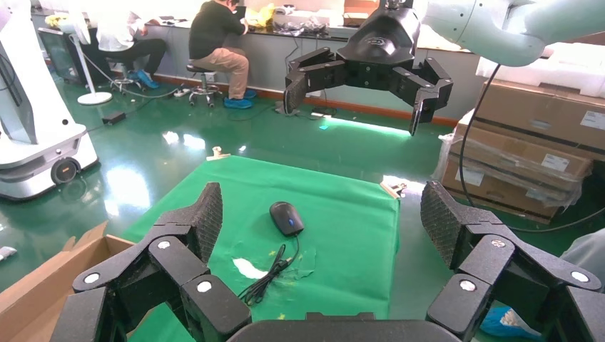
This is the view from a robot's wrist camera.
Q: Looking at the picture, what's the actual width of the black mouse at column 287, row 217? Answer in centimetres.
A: 6.3
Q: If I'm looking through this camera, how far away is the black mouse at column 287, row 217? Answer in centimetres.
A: 73.2
